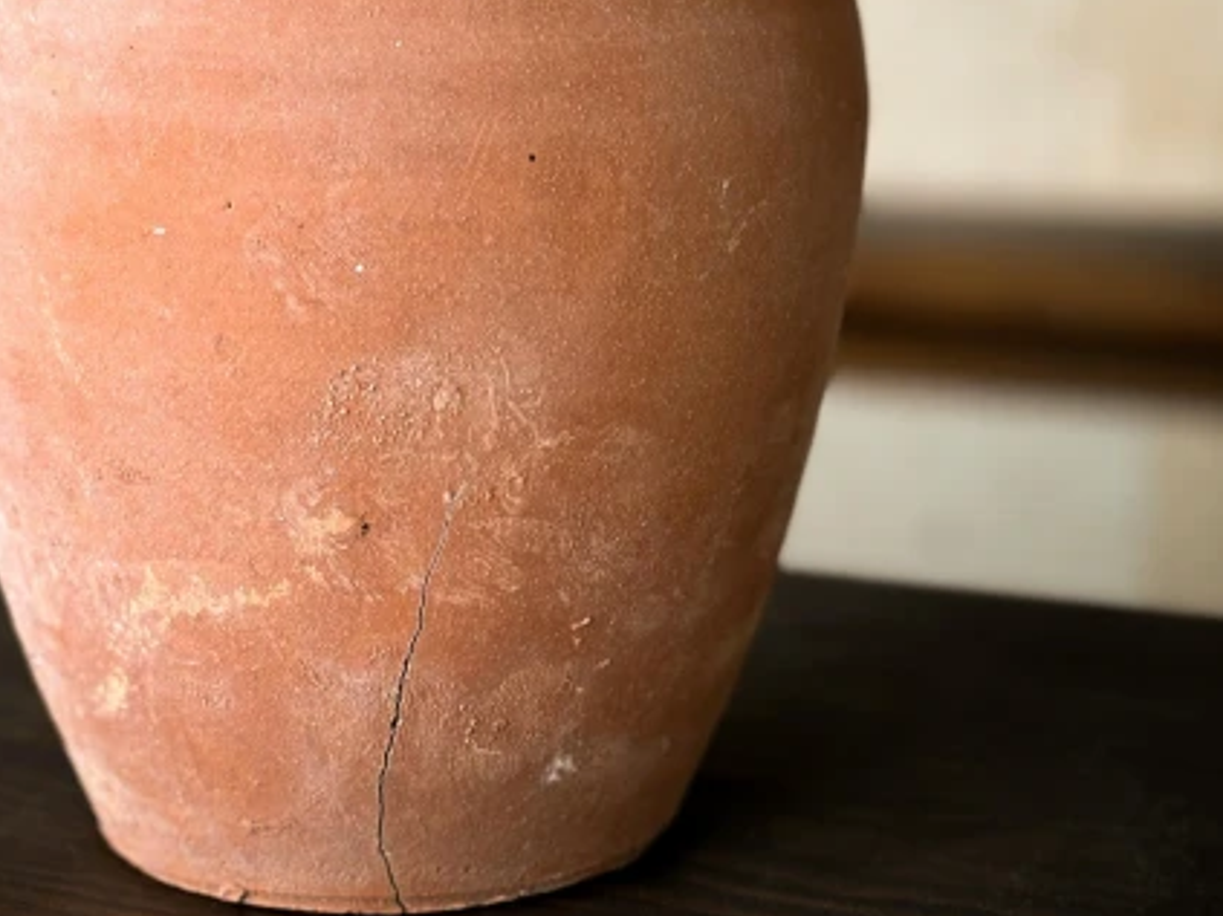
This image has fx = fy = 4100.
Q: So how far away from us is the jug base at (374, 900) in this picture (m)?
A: 0.828m
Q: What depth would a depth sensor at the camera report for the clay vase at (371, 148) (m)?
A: 0.777m
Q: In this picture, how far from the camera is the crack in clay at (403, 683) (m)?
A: 0.808m
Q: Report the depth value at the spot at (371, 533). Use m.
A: 0.793m
